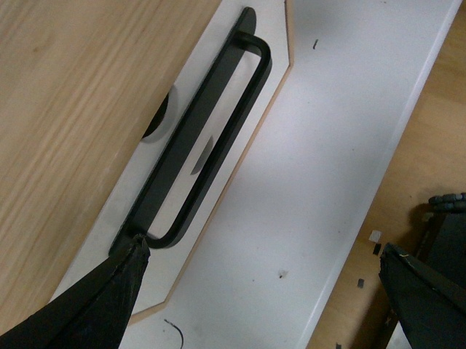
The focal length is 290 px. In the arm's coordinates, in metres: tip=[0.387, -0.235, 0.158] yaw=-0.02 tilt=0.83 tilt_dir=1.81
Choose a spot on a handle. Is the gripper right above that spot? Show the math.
Handle: pixel (222, 145)
Spot straight below the gripper: (294, 253)
Error right in the picture ~ -0.037 m
Error up in the picture ~ 0.067 m
Picture right, in the arm's axes = (cos(yaw), sin(yaw)) = (cos(-0.02), sin(-0.02)) = (1.000, -0.020)
Picture up, in the arm's axes = (-sin(yaw), cos(yaw)) = (0.020, 1.000)
Move = error right * picture right + error up * picture up = -0.037 * (1.000, -0.020) + 0.067 * (0.020, 1.000) = (-0.036, 0.068) m
Target = tip + move = (0.387, -0.235) + (-0.036, 0.068) = (0.351, -0.167) m
Distance to move = sqrt((-0.036)**2 + 0.068**2) = 0.077 m
Lined up (within 0.02 m)? 0.077 >= 0.02, so no
